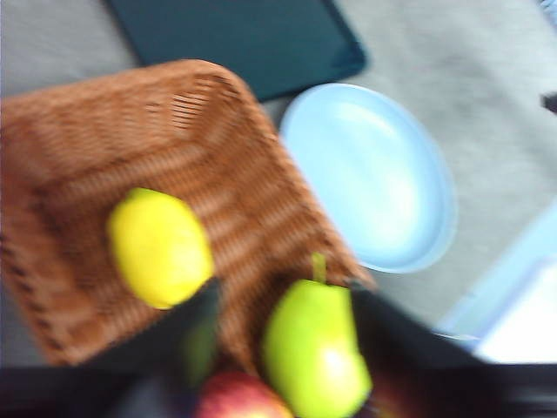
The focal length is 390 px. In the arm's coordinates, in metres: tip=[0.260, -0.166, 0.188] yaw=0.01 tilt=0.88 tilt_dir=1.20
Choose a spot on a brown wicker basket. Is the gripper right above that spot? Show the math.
Brown wicker basket: pixel (61, 139)
Going straight down, the gripper lands at: (184, 346)
Error right in the picture ≈ -0.099 m
Error up in the picture ≈ 0.122 m
Picture right, in the arm's axes = (cos(yaw), sin(yaw)) = (cos(0.01), sin(0.01)) = (1.000, 0.010)
Picture up, in the arm's axes = (-sin(yaw), cos(yaw)) = (-0.010, 1.000)
Move = error right × picture right + error up × picture up = -0.099 × (1.000, 0.010) + 0.122 × (-0.010, 1.000) = (-0.100, 0.121) m
New position = tip + move = (0.260, -0.166) + (-0.100, 0.121) = (0.160, -0.045) m
Distance to move = √((-0.100)² + 0.121²) = 0.157 m
Lined up (within 0.02 m)? 0.157 ≥ 0.02, so no
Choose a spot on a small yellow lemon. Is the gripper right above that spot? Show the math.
Small yellow lemon: pixel (159, 247)
Going straight down, the gripper lands at: (184, 346)
Error right in the picture ≈ -0.031 m
Error up in the picture ≈ 0.049 m
Picture right, in the arm's axes = (cos(yaw), sin(yaw)) = (cos(0.01), sin(0.01)) = (1.000, 0.010)
Picture up, in the arm's axes = (-sin(yaw), cos(yaw)) = (-0.010, 1.000)
Move = error right × picture right + error up × picture up = -0.031 × (1.000, 0.010) + 0.049 × (-0.010, 1.000) = (-0.031, 0.049) m
New position = tip + move = (0.260, -0.166) + (-0.031, 0.049) = (0.229, -0.117) m
Distance to move = √((-0.031)² + 0.049²) = 0.058 m
Lined up (within 0.02 m)? 0.058 ≥ 0.02, so no
